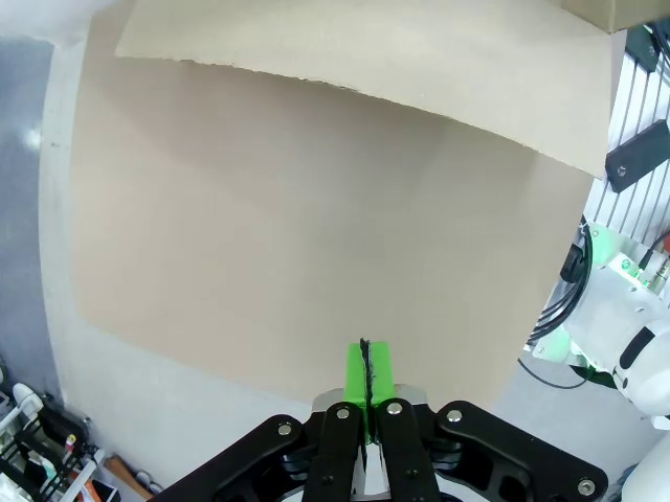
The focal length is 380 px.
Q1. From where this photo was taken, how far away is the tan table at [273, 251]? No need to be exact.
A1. About 40 cm

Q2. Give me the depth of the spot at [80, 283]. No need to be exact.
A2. About 45 cm

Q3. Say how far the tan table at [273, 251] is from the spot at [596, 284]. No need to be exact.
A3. About 46 cm

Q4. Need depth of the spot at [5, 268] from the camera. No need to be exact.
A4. About 159 cm

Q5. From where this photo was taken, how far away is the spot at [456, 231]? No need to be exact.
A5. About 37 cm

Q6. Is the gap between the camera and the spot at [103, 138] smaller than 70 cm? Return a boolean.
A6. True

